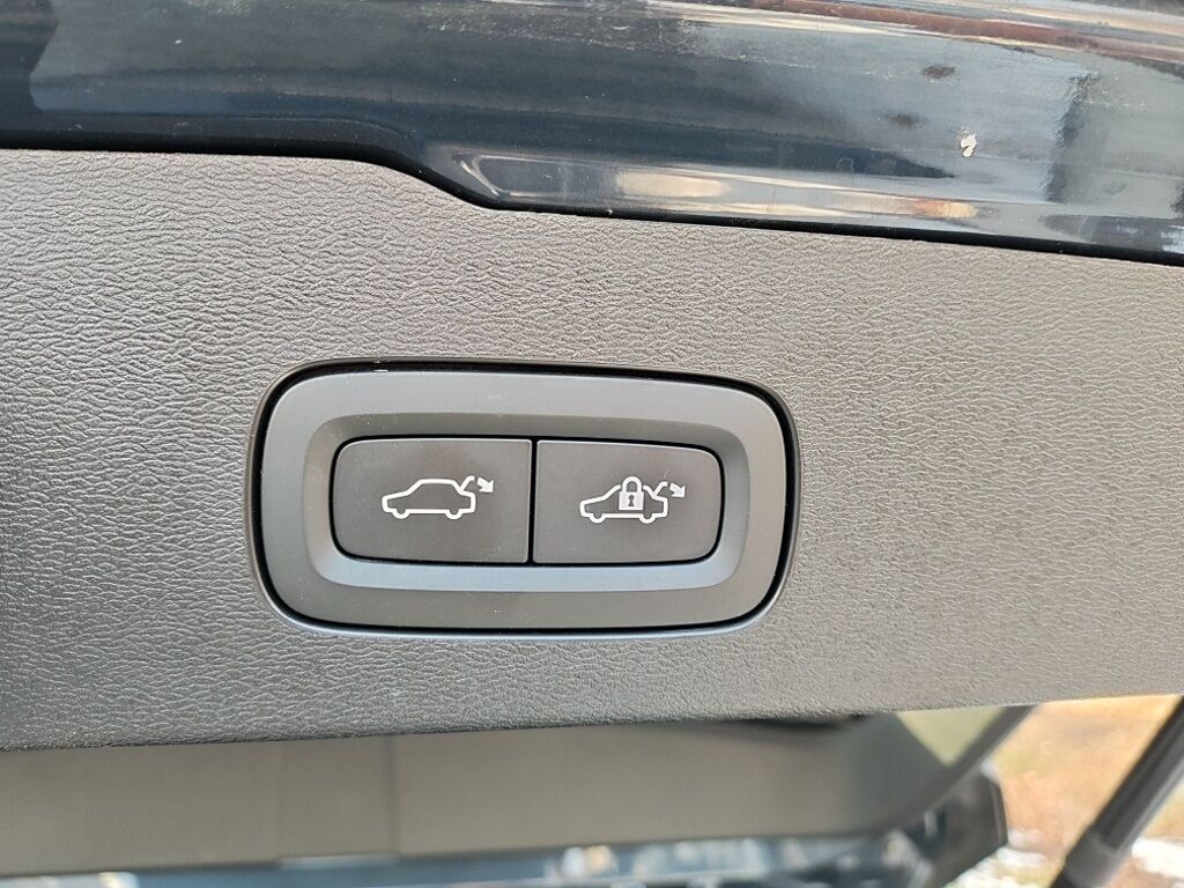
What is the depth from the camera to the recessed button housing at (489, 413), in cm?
15.1
